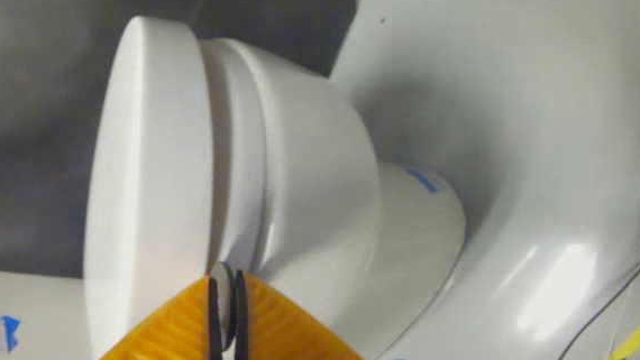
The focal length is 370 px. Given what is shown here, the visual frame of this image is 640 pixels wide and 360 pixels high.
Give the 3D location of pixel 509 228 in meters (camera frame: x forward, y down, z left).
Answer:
(0.419, 0.074, -0.243)

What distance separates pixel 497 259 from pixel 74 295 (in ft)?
1.904

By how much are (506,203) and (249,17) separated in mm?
559

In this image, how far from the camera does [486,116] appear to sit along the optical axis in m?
0.478

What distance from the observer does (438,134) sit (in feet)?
1.789

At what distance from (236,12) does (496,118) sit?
48.7 centimetres

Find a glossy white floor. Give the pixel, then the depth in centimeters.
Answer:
(504, 93), 45.5 centimeters

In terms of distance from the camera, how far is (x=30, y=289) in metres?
0.398

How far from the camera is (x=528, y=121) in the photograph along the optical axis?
0.419 meters

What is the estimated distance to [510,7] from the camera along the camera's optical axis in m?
0.437

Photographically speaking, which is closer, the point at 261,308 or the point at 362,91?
the point at 261,308

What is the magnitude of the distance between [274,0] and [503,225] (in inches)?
23.04

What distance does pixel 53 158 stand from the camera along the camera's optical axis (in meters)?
0.564

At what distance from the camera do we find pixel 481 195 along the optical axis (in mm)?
468

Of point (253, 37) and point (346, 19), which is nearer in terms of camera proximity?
point (253, 37)

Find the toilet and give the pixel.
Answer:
(281,172)

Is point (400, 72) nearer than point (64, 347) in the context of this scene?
No

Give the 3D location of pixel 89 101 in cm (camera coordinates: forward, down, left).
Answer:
(54.2, -15.5, 40.1)

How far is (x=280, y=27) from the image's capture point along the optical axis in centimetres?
65.6
